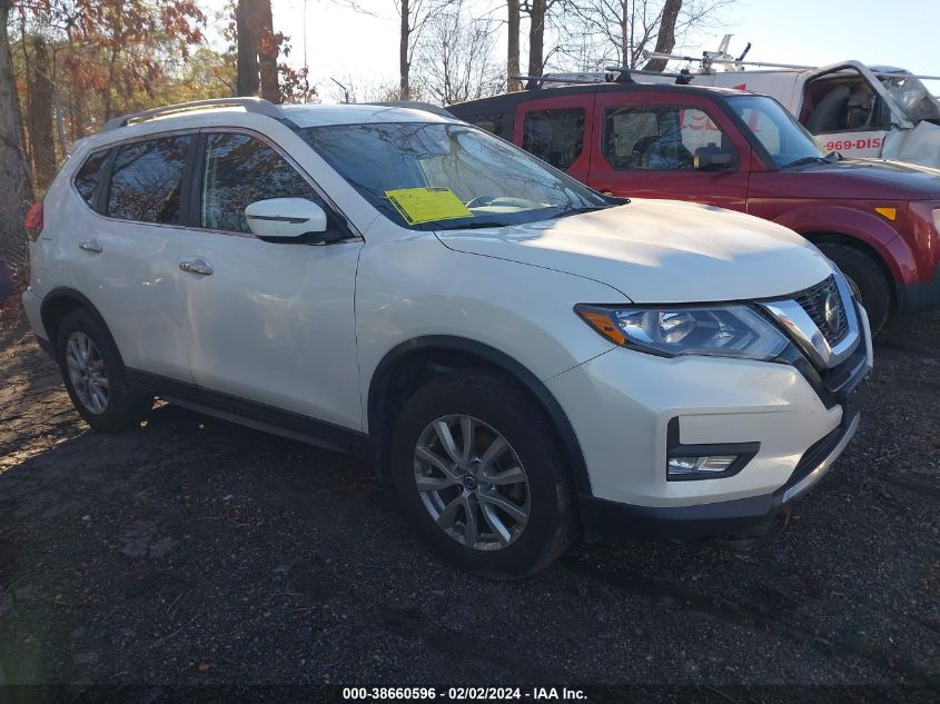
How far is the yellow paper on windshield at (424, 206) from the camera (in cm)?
311.5
